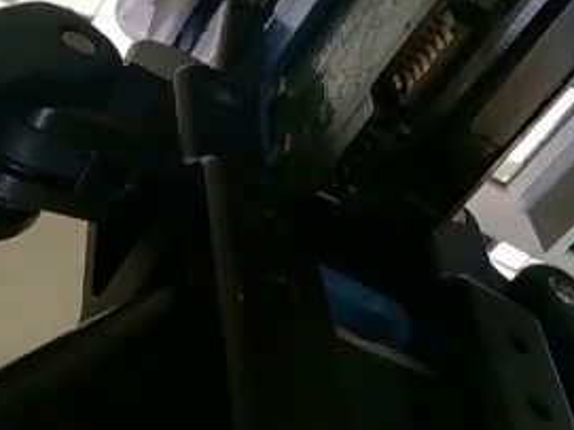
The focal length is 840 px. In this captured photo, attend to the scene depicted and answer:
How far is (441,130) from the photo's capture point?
4.18 inches

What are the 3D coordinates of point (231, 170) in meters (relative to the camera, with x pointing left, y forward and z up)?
(0.006, 0.095, 0.005)

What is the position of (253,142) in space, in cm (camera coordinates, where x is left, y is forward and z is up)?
(0.4, 10.5, 0.9)

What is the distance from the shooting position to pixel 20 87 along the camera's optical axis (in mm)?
91

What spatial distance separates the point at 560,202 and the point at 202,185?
204 mm

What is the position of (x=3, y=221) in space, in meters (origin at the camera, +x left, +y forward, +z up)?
(0.033, 0.097, -0.001)

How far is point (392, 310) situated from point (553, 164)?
176 millimetres

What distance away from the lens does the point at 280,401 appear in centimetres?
7.0

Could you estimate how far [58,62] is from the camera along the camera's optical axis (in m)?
0.097

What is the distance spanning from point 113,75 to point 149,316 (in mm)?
38

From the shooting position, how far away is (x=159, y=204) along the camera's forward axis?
101mm

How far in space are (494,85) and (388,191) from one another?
0.020 metres

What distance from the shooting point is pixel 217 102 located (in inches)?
4.31

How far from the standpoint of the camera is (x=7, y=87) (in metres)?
0.090

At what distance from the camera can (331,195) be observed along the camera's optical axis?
4.39 inches

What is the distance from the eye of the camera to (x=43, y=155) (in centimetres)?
9.7
